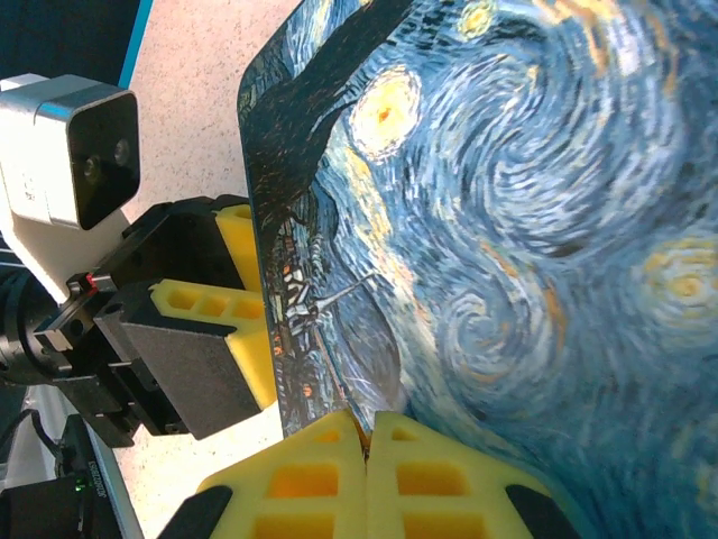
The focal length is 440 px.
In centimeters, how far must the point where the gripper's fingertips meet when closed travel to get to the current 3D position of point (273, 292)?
5.5

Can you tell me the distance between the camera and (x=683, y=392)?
6.2 cm

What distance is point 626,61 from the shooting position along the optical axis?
0.07 meters

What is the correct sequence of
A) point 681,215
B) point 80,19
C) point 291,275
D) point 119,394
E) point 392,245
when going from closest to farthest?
1. point 681,215
2. point 392,245
3. point 291,275
4. point 119,394
5. point 80,19

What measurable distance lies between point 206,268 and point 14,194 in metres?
0.08

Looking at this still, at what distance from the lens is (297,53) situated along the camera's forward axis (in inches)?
5.51

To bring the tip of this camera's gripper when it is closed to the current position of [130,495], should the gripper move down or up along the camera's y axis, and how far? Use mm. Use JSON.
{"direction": "down", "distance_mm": 148}

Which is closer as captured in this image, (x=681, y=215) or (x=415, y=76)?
(x=681, y=215)

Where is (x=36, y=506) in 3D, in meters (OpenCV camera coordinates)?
(-0.271, 0.195, 0.364)

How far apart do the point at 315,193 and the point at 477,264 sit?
5.5 centimetres

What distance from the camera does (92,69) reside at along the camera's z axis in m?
0.53

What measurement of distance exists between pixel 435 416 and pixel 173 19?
0.47 m

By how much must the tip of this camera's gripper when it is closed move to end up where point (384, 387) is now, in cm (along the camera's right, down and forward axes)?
(0.4, -0.9, 0.8)

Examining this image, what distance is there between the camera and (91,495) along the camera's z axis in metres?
0.39

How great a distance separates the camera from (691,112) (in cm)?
6.4

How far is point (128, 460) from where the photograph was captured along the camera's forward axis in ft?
1.21

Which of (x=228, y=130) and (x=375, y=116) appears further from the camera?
(x=228, y=130)

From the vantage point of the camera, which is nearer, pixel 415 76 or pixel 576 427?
pixel 576 427

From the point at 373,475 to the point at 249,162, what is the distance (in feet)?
0.37

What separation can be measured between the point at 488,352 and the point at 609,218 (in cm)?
3.1

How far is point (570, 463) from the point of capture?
0.07 m

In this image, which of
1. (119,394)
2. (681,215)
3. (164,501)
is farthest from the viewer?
(164,501)

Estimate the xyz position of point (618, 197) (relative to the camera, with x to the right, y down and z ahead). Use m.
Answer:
(0.042, -0.012, 0.071)

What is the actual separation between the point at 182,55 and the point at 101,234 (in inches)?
11.26

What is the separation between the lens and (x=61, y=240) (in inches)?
6.35

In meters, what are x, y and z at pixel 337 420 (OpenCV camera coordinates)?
(-0.005, 0.029, 0.086)

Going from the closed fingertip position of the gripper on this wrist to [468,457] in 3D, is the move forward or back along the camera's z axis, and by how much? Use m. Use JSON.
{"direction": "back", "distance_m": 0.022}
